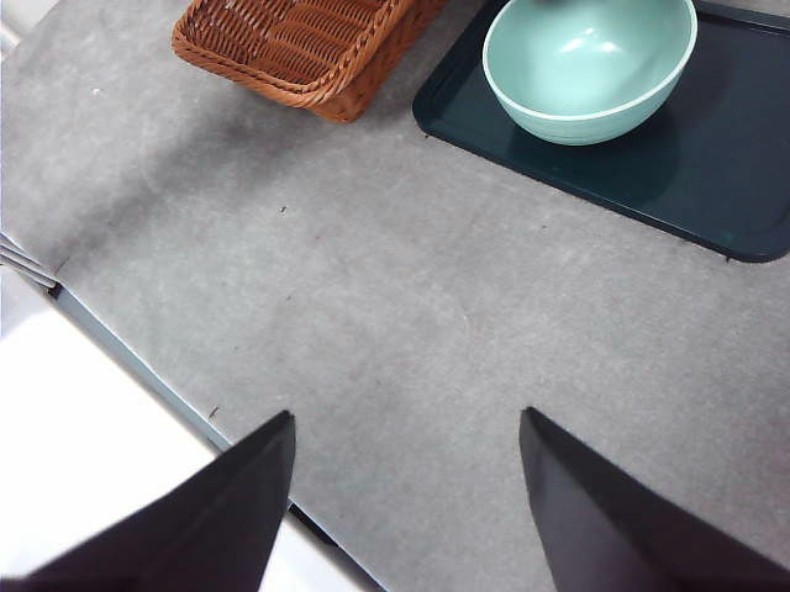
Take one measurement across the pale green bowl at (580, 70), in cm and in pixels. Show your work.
True size ≈ 10.8 cm
Edges: (485, 72), (681, 72)
Size in the image = 681 - 485 = 196 px
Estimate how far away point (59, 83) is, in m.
0.600
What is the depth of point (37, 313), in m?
0.469
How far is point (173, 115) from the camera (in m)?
0.516
